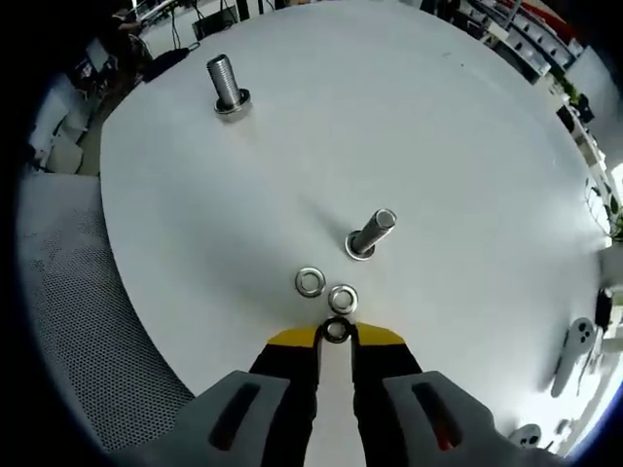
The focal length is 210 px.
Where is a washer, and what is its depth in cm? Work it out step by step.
Location: (308, 271)
Endpoints: (295, 282), (325, 282)
Apparent span = 325 - 295 = 30 px
Actual span: about 1.9 cm
Depth = focal length * actual span / apparent span = 210 * 1.9 / 30 = 13.3 cm
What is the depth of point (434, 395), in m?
0.042
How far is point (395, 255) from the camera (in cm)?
13.2
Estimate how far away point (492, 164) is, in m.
0.161
